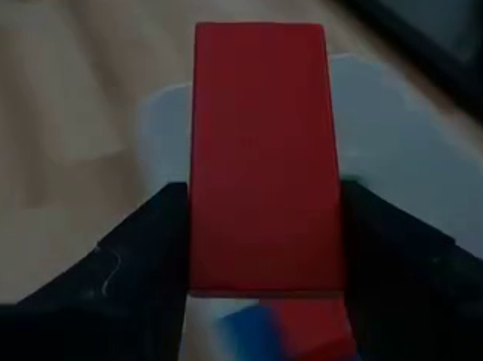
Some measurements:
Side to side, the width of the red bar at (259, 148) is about 2.9 centimeters.
